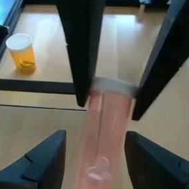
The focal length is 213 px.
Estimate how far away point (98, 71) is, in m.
0.418
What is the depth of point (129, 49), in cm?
45.7
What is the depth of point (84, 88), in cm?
11.4
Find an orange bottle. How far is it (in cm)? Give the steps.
Location: (22, 52)
Endpoints: (18, 33), (22, 72)
Apparent span = √((22 − 18)² + (72 − 33)²) = 39 px
Physical span ≈ 7.1 cm
Distance = focal length × physical span / apparent span = 213 × 7.1 / 39 = 38.8 cm
